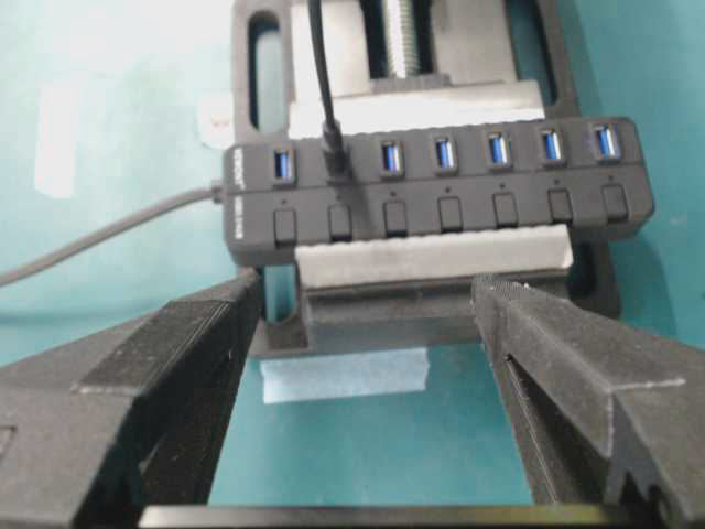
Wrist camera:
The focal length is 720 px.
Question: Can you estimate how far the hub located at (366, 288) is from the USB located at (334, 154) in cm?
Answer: 5.0 cm

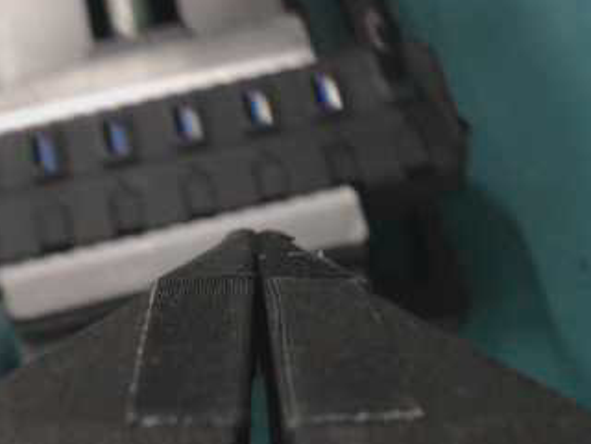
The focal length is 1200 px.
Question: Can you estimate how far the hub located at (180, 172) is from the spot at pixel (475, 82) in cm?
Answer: 12.7 cm

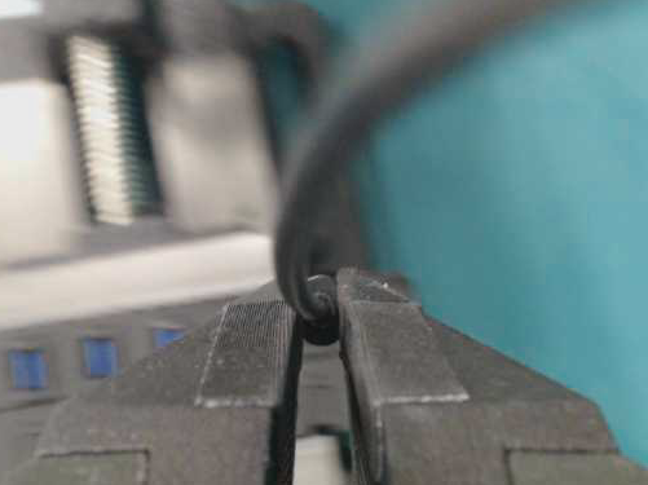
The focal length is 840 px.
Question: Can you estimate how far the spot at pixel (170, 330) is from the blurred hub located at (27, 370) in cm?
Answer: 4.2 cm

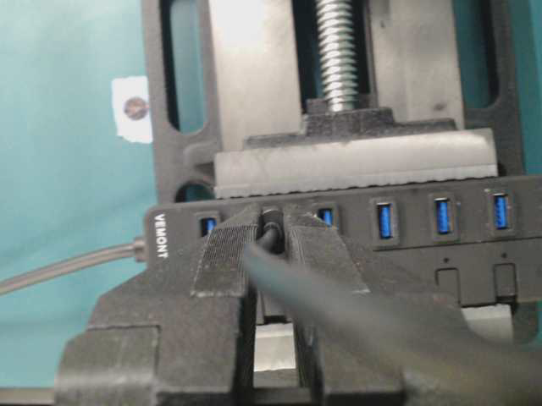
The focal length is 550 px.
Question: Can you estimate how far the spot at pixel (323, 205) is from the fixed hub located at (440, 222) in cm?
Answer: 4.3 cm

